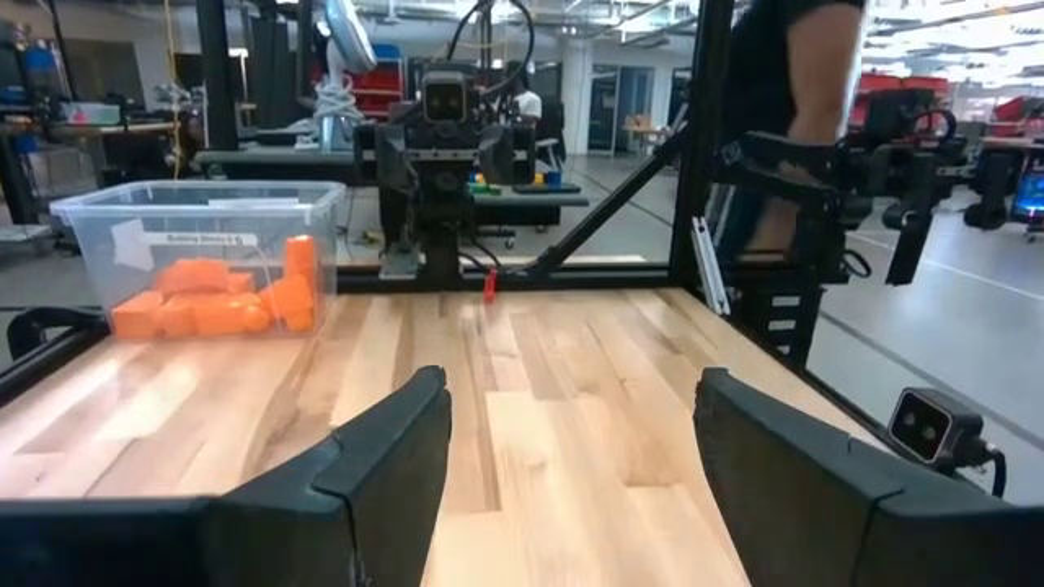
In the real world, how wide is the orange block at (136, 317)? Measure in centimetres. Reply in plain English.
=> The span of the orange block at (136, 317) from edge to edge is 4.6 cm.
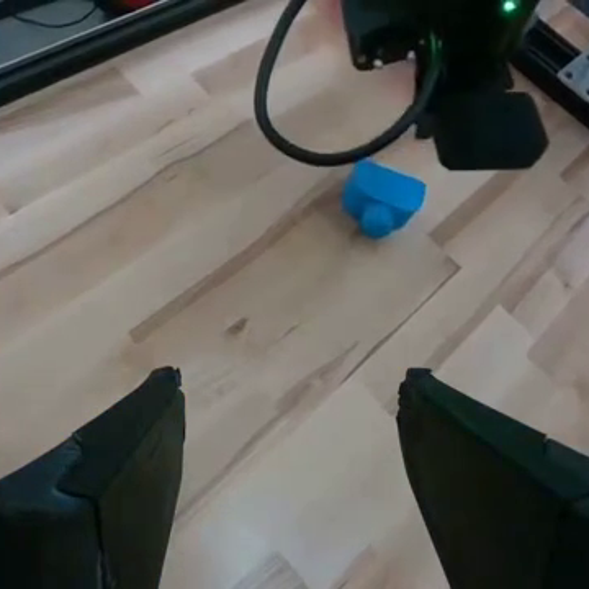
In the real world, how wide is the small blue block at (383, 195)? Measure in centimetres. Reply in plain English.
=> The span of the small blue block at (383, 195) from edge to edge is 6.1 cm.
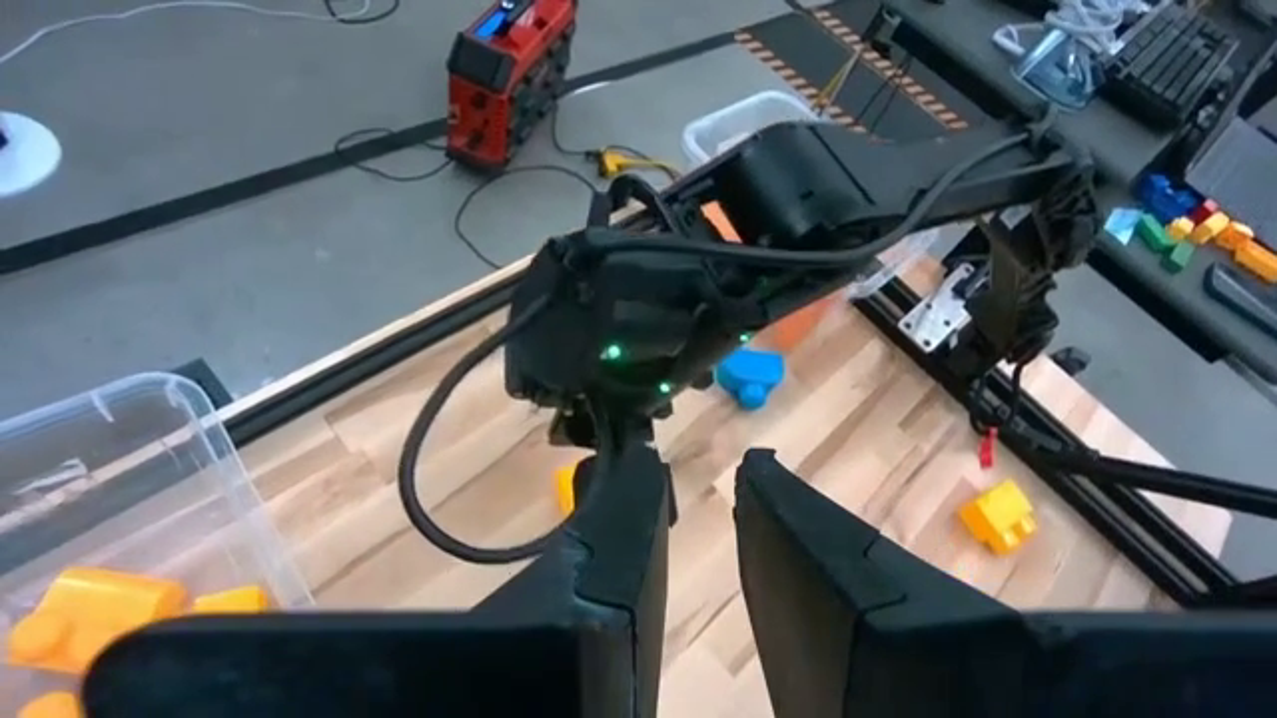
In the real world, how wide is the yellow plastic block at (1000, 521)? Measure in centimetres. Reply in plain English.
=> The span of the yellow plastic block at (1000, 521) from edge to edge is 6.9 cm.
